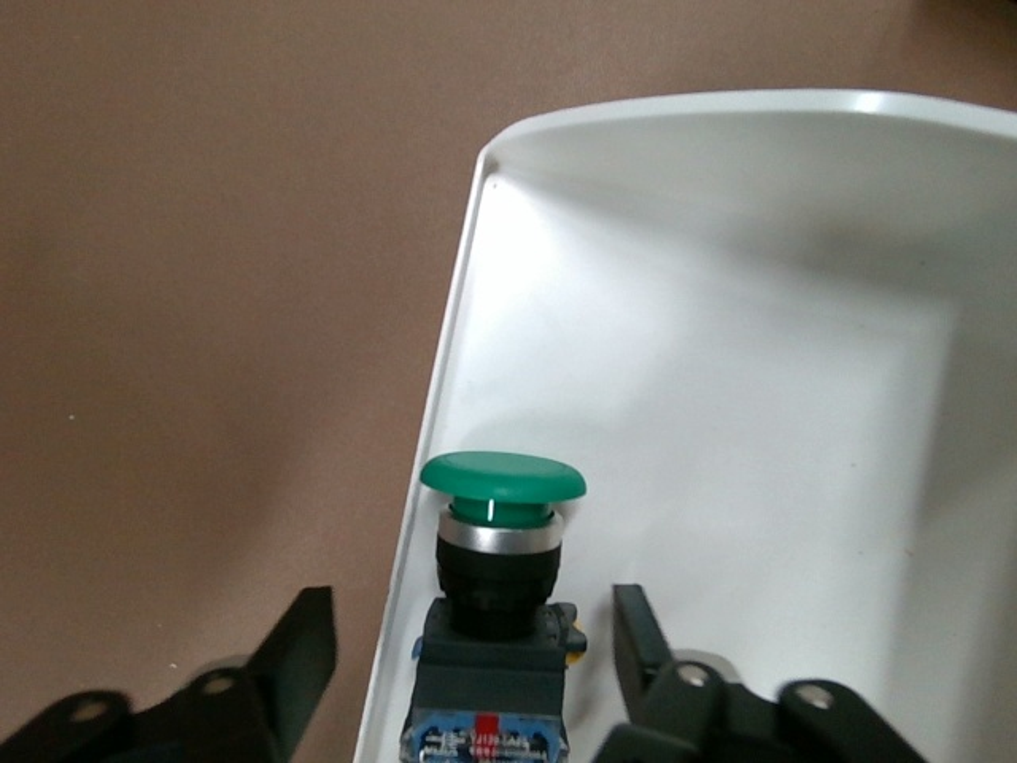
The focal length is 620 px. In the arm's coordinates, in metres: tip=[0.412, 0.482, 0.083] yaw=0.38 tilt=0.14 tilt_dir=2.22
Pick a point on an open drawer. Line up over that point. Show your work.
Open drawer: at (765, 367)
Spot straight below the gripper: (471, 608)
Offset right in the image ≈ 0.090 m
Offset up in the image ≈ 0.064 m
Image right, in the arm's axes = (cos(yaw), sin(yaw)) = (cos(0.38), sin(0.38)) = (0.929, 0.371)
Image up, in the arm's axes = (-sin(yaw), cos(yaw)) = (-0.371, 0.929)
Move = offset right × image right + offset up × image up = 0.090 × (0.929, 0.371) + 0.064 × (-0.371, 0.929) = (0.060, 0.093) m
Goal = tip + move = (0.412, 0.482) + (0.060, 0.093) = (0.472, 0.575) m
Length of the move = √(0.060² + 0.093²) = 0.111 m
Lined up before the move (within 0.02 m)? 0.111 ≥ 0.02, so no
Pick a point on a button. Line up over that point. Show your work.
Button: at (496, 612)
Spot straight below the gripper: (471, 608)
Offset right in the image ≈ 0.007 m
Offset up in the image ≈ 0.005 m
Image right, in the arm's axes = (cos(yaw), sin(yaw)) = (cos(0.38), sin(0.38)) = (0.929, 0.371)
Image up, in the arm's axes = (-sin(yaw), cos(yaw)) = (-0.371, 0.929)
Move = offset right × image right + offset up × image up = 0.007 × (0.929, 0.371) + 0.005 × (-0.371, 0.929) = (0.005, 0.007) m
Goal = tip + move = (0.412, 0.482) + (0.005, 0.007) = (0.417, 0.489) m
Length of the move = √(0.005² + 0.007²) = 0.009 m
Lined up before the move (within 0.02 m)? 0.009 < 0.02, so yes
